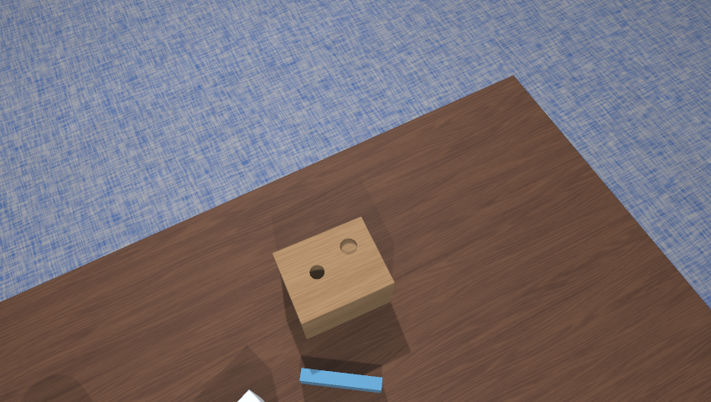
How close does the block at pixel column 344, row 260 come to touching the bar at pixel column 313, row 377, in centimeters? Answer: 3.5
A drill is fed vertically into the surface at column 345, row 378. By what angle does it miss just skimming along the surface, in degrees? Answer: 90
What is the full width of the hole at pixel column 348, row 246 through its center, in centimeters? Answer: 1.9
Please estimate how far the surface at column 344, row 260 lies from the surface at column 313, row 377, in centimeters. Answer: 12.9
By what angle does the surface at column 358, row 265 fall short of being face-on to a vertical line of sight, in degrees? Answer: 0
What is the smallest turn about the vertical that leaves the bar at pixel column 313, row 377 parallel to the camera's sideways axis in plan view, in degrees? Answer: 6
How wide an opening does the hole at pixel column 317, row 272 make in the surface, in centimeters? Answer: 1.6
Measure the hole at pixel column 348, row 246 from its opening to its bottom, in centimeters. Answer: 0.5
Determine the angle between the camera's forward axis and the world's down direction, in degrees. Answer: 27
